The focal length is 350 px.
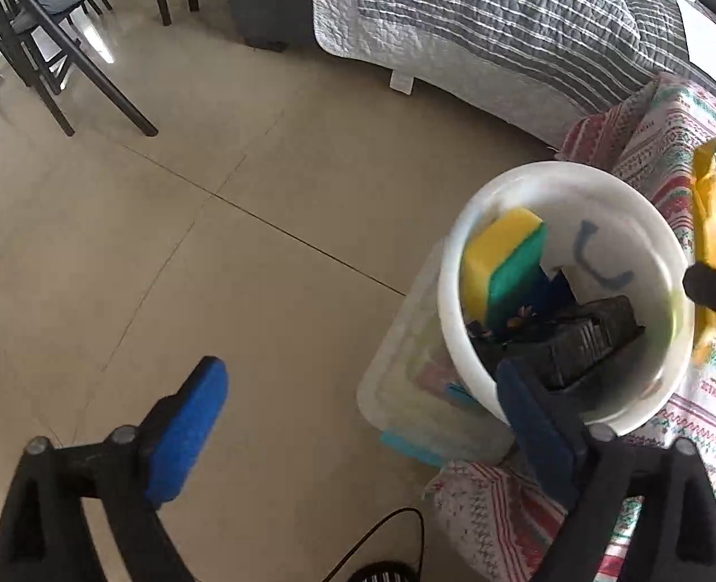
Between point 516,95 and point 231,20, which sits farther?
point 231,20

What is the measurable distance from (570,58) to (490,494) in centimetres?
53.5

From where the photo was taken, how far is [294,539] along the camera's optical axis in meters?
0.41

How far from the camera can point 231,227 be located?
21.49 inches

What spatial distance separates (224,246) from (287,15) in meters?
0.48

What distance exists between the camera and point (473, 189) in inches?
21.47

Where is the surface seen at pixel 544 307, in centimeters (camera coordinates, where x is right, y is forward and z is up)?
(17.7, 29.8, -1.8)

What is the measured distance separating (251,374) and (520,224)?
0.41m

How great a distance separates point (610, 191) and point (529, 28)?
1.043ft

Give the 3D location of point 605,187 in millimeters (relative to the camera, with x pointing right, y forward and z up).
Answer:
(178, 196, 71)

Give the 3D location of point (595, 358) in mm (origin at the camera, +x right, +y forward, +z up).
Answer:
(152, 183, -46)

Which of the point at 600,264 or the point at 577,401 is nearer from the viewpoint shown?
the point at 577,401

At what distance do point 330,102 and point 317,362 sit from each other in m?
0.49

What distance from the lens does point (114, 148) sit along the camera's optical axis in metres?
0.62

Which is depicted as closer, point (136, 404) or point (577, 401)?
point (577, 401)

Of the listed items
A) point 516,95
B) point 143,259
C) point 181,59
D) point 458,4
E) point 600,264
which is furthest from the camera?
point 181,59

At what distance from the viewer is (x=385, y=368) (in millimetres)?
351

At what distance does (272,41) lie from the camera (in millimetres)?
627

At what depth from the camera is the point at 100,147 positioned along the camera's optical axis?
632mm

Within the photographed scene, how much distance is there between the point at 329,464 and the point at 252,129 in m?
0.60

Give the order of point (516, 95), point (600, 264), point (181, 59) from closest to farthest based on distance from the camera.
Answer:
point (600, 264) → point (516, 95) → point (181, 59)

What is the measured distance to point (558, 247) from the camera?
0.911 ft

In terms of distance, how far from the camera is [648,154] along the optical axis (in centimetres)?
26.2
